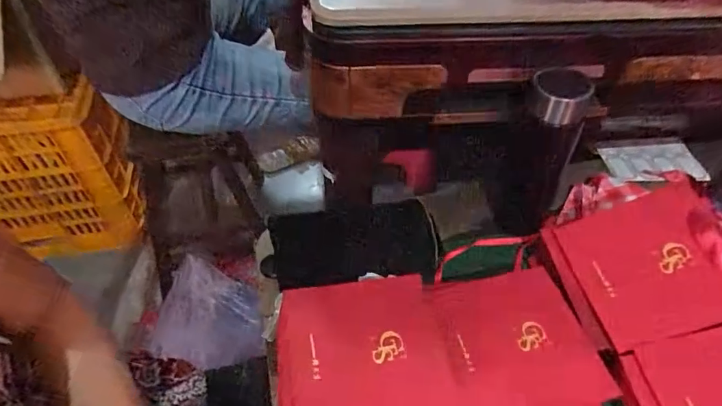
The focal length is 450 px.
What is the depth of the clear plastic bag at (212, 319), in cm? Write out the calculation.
Edges: (160, 305), (264, 348)
True size ≈ 22.2 cm
Size in the image = √((264 − 160)² + (348 − 305)²) = 113 px
Distance from the camera = focal length × true size / size in the image = 450 × 22.2 / 113 = 88.4 cm
